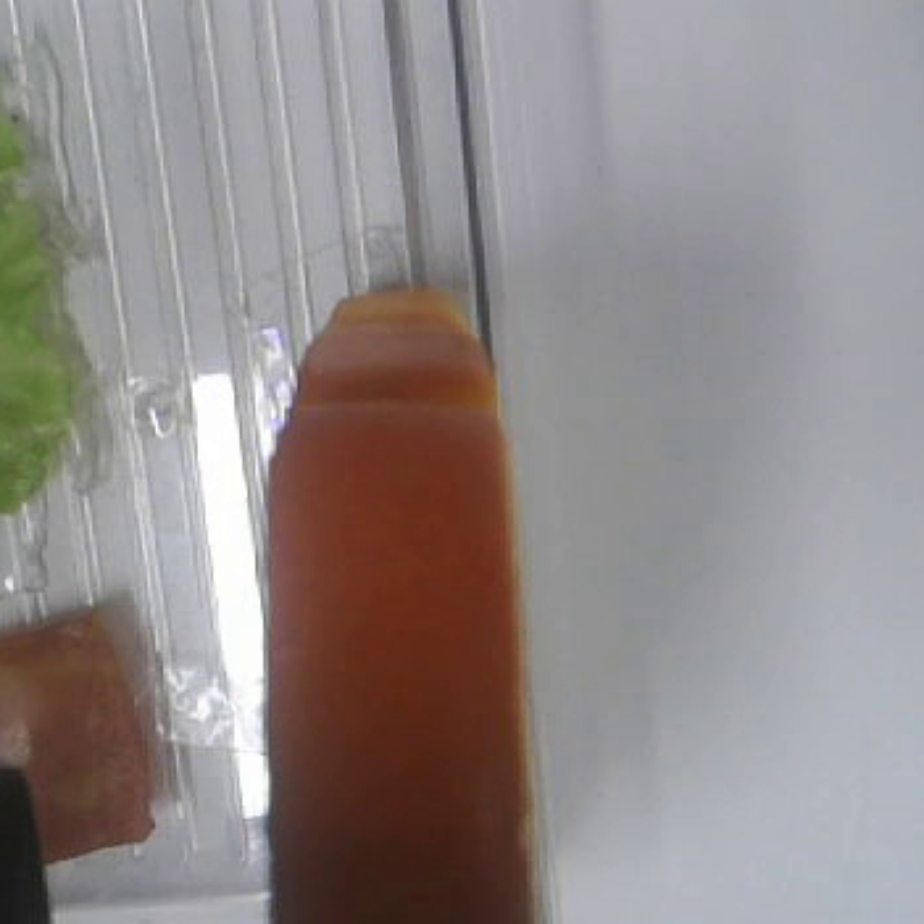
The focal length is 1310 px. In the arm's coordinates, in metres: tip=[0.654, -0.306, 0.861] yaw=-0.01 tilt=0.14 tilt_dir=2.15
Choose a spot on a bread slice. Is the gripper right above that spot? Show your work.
Bread slice: at (390, 785)
Spot straight below the gripper: (537, 840)
Offset right in the picture ≈ -0.010 m
Offset up in the picture ≈ 0.017 m
Picture right, in the arm's axes = (cos(yaw), sin(yaw)) = (cos(-0.01), sin(-0.01)) = (1.000, -0.010)
Picture up, in the arm's axes = (-sin(yaw), cos(yaw)) = (0.010, 1.000)
Move = offset right × picture right + offset up × picture up = -0.010 × (1.000, -0.010) + 0.017 × (0.010, 1.000) = (-0.010, 0.017) m
Goal = tip + move = (0.654, -0.306) + (-0.010, 0.017) = (0.644, -0.289) m
Length of the move = √((-0.010)² + 0.017²) = 0.01972 m
Lined up (within 0.02 m)? 0.01972 < 0.02, so yes
